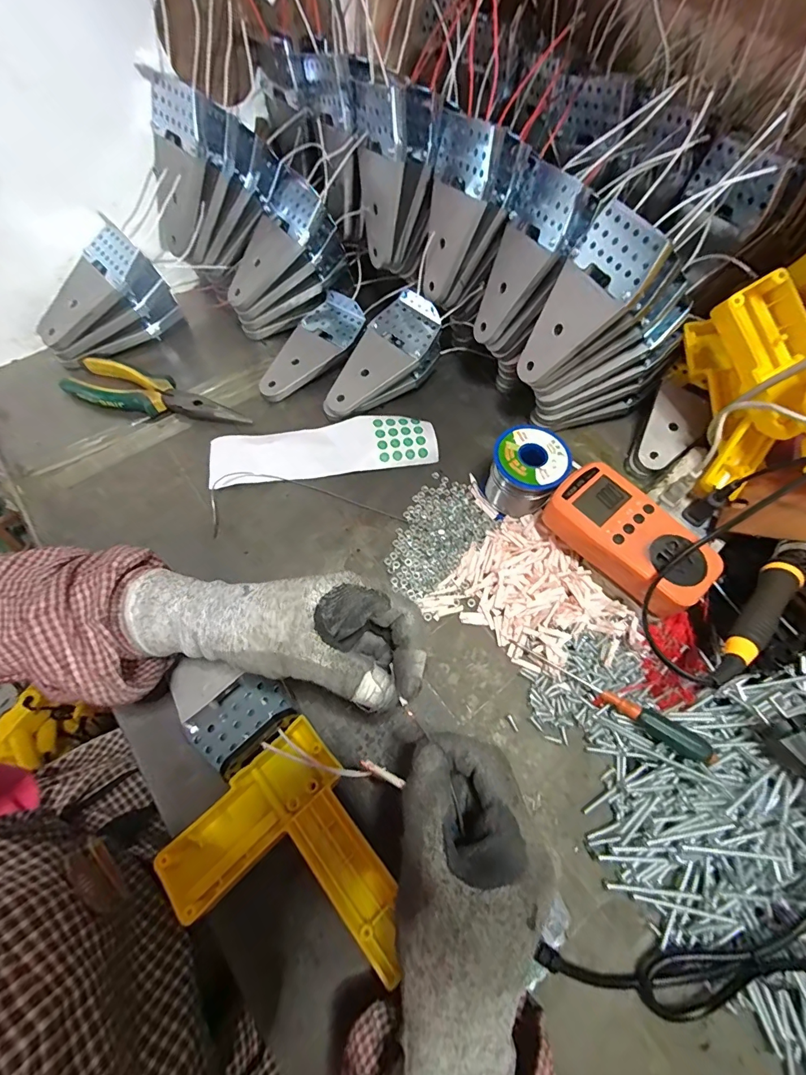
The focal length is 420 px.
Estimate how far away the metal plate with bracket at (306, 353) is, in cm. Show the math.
Opposite edges: (357, 303), (264, 398)
Physical size parallel to the image plane ≈ 14.6 cm
Size in the image = √((357 − 264)² + (398 − 303)²) = 133 px
Depth = focal length × physical size ÷ size in the image = 420 × 14.6 ÷ 133 = 46.1 cm
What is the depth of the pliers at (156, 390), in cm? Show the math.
Opposite edges: (82, 365), (251, 423)
Physical size parallel to the image plane ≈ 18.4 cm
Size in the image = √((251 − 82)² + (423 − 365)²) = 179 px
Depth = focal length × physical size ÷ size in the image = 420 × 18.4 ÷ 179 = 43.2 cm
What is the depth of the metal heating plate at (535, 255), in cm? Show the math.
Opposite edges: (559, 169), (489, 350)
Physical size parallel to the image plane ≈ 17.2 cm
Size in the image = √((559 − 489)² + (350 − 169)²) = 194 px
Depth = focal length × physical size ÷ size in the image = 420 × 17.2 ÷ 194 = 37.2 cm
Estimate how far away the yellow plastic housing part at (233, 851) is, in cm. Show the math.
Opposite edges: (299, 717), (393, 989)
Physical size parallel to the image plane ≈ 17.8 cm
Size in the image = √((393 − 299)² + (989 − 717)²) = 288 px
Depth = focal length × physical size ÷ size in the image = 420 × 17.8 ÷ 288 = 26.0 cm
